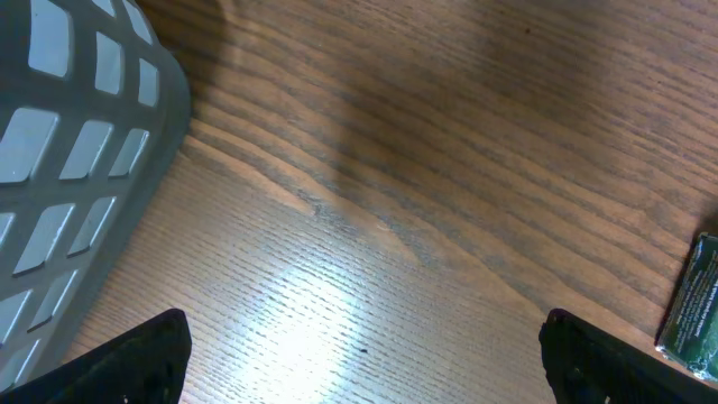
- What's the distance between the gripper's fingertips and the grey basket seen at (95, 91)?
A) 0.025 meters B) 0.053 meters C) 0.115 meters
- C
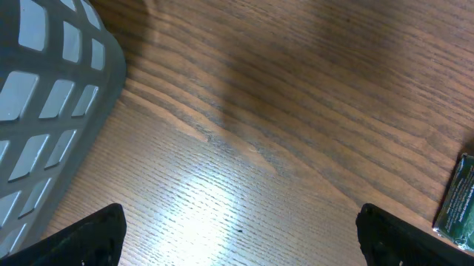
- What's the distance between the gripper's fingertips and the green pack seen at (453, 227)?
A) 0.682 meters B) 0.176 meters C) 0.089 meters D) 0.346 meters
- B
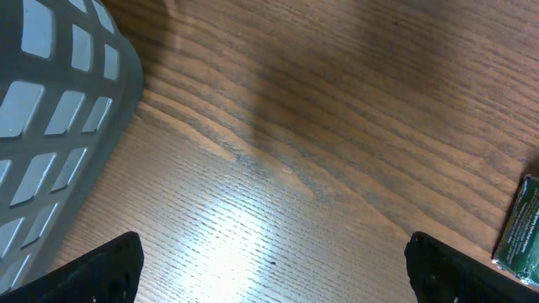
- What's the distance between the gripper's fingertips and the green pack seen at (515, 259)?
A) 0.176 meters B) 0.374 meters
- A
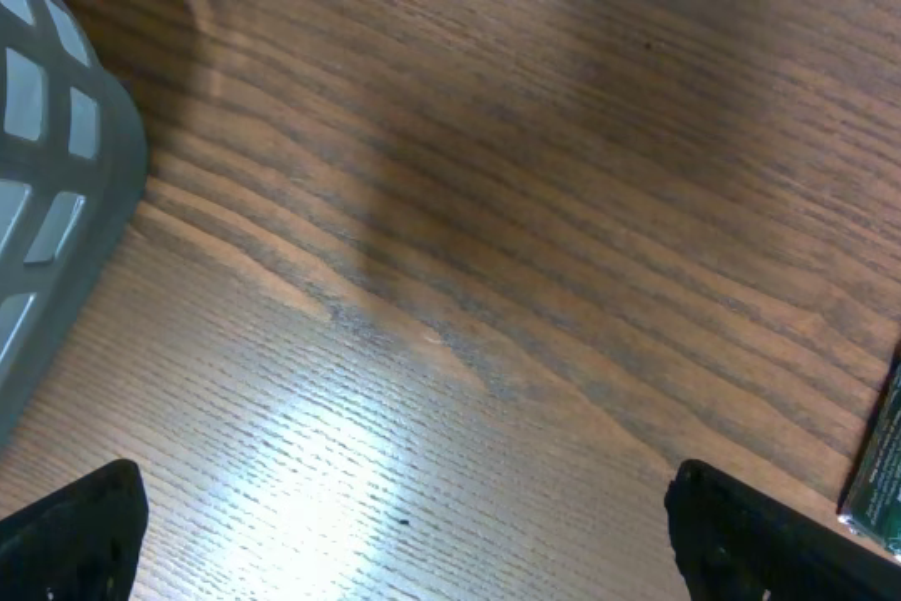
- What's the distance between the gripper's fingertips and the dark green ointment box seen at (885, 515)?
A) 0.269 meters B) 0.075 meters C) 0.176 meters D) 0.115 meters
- C
